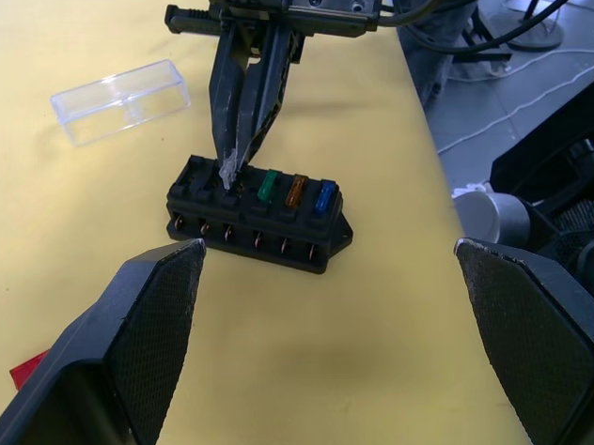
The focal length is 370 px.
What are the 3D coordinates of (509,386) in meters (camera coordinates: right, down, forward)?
(0.046, 0.035, 0.079)

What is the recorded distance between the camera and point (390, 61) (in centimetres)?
32.1

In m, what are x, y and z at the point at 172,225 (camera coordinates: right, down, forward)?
(-0.068, 0.002, 0.199)

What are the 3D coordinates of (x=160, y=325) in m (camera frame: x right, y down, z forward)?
(-0.027, 0.020, 0.073)

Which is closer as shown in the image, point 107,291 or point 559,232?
point 107,291

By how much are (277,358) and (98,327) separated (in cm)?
11.9

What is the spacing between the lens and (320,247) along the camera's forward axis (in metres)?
0.184

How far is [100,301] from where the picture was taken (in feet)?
0.214

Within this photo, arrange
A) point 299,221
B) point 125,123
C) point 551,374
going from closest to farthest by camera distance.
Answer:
point 551,374
point 299,221
point 125,123

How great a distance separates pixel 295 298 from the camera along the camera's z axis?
19.2 cm

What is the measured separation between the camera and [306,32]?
0.596 ft

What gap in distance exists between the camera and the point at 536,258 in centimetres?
7.6

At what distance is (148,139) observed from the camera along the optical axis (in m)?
0.260

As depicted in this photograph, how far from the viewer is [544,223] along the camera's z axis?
376mm

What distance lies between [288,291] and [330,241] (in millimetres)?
37

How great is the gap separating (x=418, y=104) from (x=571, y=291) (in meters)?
0.249

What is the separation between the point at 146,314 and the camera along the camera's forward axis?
0.220 feet

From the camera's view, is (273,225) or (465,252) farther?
(273,225)

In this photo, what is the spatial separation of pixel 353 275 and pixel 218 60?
0.425ft

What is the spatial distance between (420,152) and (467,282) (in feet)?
0.568

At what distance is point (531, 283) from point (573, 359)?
1.5cm

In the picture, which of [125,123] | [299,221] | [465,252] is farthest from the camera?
[125,123]

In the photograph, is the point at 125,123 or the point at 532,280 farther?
the point at 125,123
